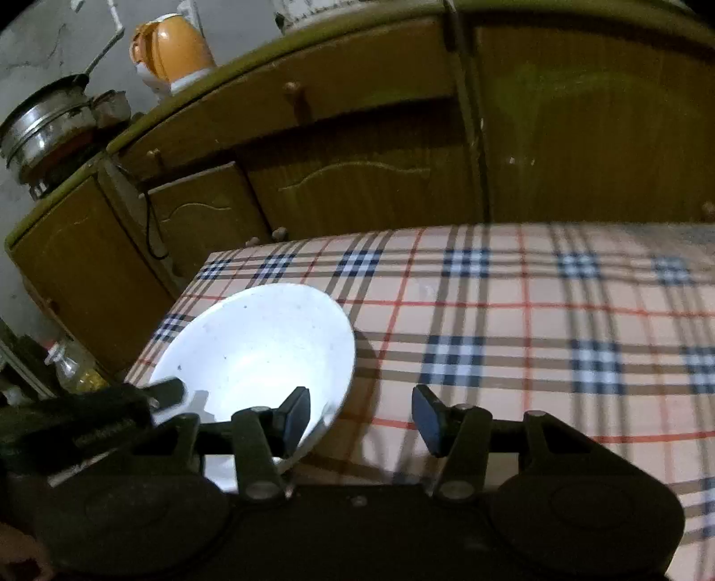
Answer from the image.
Guess how far the spot at x=372, y=457 is from the lens. (Unit: meters) Reply in plain English.
0.183 metres, roughly.
the depth at the spot at x=227, y=324 in meters? Reply in plain English.
0.236 metres.
Next: the spot at x=346, y=75 or the spot at x=139, y=125, which is closer to the camera? Reply in plain English.
The spot at x=346, y=75.
between the spot at x=94, y=301 and the spot at x=183, y=96 which is further from camera
Reply in plain English.
It's the spot at x=94, y=301.
Camera distance of the spot at x=286, y=376 in meters? Reply in plain English.
0.222 metres from the camera.
How far off is the spot at x=94, y=301 from the spot at x=346, y=75 in meters? Reply in plain English.
About 0.865 metres.
How far is it from the spot at x=227, y=324 over to the spot at x=286, y=376 in meters? Reply in plain English.
~0.061 metres
